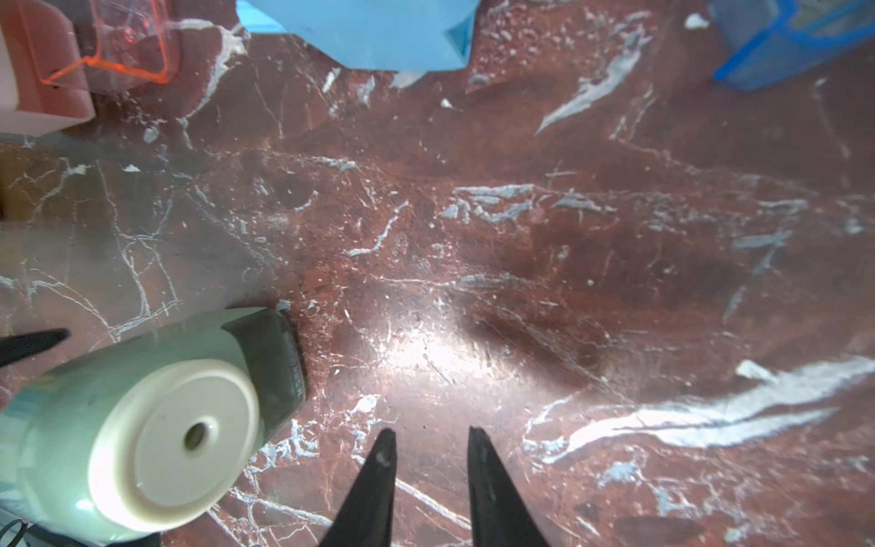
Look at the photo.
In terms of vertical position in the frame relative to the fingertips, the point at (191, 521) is further down.
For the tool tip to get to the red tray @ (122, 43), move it 165 millimeters left, 115 millimeters up and 131 millimeters forward.
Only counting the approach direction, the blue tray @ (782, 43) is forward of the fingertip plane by 18 millimeters.
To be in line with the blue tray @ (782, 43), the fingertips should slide 76 millimeters right.
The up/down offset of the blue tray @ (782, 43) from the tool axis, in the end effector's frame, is 99 millimeters up.
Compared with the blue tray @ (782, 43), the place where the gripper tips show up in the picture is lower.
